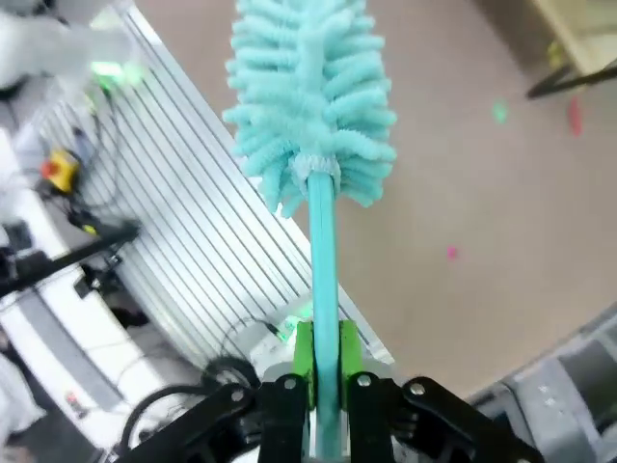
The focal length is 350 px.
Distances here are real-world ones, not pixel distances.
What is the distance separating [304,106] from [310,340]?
8.5 cm

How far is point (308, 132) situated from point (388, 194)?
379 mm

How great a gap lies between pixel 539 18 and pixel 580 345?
1.629 meters

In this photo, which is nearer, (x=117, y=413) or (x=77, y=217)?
(x=77, y=217)

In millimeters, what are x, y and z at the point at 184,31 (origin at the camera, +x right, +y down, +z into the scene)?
(-197, -334, 464)

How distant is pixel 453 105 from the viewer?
0.427 meters

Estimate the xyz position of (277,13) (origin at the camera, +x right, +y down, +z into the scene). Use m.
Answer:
(-0.013, -0.094, 0.122)

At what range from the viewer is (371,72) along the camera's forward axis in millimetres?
121

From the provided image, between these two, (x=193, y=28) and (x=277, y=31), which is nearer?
(x=277, y=31)

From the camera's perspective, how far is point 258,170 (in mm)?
133

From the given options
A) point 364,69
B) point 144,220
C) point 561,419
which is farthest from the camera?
point 561,419

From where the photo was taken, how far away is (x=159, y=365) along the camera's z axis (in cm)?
75.2

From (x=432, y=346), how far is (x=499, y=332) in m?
0.119

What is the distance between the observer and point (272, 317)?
2.368ft

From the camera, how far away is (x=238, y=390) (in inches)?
4.02

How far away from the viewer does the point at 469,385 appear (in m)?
0.541

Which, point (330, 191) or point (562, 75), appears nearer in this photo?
point (330, 191)

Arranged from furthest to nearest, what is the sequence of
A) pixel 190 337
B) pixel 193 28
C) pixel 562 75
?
pixel 190 337, pixel 193 28, pixel 562 75

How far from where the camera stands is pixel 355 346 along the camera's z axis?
0.393 feet

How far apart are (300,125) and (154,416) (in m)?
0.895

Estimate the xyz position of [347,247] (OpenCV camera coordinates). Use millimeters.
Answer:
(59, 11, 512)

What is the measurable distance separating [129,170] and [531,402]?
1767 millimetres

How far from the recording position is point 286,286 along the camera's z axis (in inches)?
27.53
